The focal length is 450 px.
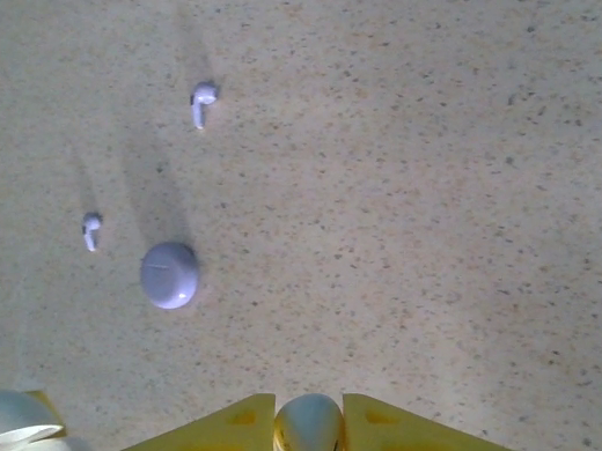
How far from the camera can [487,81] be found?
0.244 m

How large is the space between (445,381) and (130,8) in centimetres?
37.6

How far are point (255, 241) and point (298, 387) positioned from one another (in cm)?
10.2

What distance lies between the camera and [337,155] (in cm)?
28.6

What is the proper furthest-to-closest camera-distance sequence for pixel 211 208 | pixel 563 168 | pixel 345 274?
1. pixel 211 208
2. pixel 345 274
3. pixel 563 168

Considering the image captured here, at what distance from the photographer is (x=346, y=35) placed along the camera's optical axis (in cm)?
28.7

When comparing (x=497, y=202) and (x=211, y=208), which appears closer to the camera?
(x=497, y=202)

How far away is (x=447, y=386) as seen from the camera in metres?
0.245

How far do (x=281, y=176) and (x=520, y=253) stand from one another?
0.153m

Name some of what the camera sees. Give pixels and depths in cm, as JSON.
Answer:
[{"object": "round lilac puck", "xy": [169, 274], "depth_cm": 32.5}]

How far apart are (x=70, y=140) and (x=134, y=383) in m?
0.229

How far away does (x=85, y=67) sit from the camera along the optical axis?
1.360 feet

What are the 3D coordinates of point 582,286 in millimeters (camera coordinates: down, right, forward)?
(30, 137, 217)

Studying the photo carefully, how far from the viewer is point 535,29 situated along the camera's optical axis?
234mm

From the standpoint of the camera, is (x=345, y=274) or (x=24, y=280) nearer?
(x=345, y=274)

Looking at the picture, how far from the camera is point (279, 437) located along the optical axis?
0.267 feet

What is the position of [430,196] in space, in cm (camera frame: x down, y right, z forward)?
(-1.6, 7.3, 25.6)

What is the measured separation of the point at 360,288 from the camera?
0.273 metres
